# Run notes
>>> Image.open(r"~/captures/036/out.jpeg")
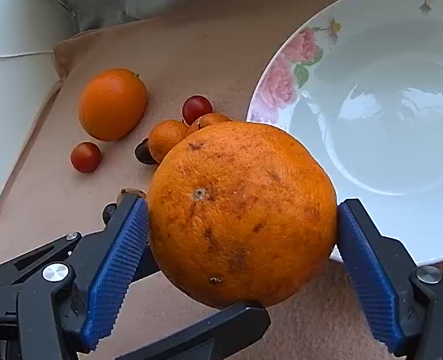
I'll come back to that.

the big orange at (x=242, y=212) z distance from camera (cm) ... 10
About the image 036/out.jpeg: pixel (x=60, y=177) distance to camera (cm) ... 39
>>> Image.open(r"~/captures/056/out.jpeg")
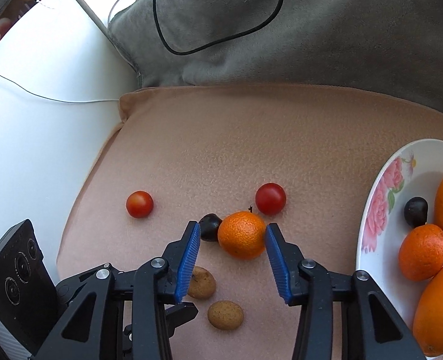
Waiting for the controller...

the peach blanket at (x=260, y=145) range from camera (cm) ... 19
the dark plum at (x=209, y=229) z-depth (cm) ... 15
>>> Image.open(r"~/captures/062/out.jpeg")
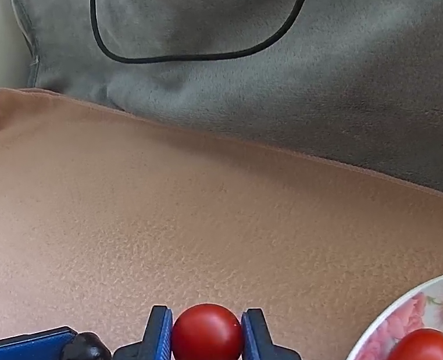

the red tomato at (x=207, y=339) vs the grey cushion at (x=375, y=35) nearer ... red tomato
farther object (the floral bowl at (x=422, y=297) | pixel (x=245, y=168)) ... pixel (x=245, y=168)
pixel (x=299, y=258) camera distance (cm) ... 20
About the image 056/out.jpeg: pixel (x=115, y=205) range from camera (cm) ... 25
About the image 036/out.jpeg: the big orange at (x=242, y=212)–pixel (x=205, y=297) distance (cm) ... 3
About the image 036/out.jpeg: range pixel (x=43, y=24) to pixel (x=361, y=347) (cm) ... 59
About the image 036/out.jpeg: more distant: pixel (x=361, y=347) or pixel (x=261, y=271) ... pixel (x=361, y=347)
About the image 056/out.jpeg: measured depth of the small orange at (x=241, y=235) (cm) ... 12
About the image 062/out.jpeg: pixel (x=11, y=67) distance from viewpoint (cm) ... 37
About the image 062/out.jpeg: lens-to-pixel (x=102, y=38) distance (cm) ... 28
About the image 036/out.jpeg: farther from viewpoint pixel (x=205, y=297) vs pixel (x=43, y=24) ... pixel (x=43, y=24)
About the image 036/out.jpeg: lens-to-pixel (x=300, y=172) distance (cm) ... 11
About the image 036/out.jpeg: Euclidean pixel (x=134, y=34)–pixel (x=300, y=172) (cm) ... 41
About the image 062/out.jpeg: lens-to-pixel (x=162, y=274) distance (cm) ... 21
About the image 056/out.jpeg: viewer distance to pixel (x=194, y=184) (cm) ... 20
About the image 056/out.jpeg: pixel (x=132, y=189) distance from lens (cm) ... 24
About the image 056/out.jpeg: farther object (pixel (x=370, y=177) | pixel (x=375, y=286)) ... pixel (x=370, y=177)
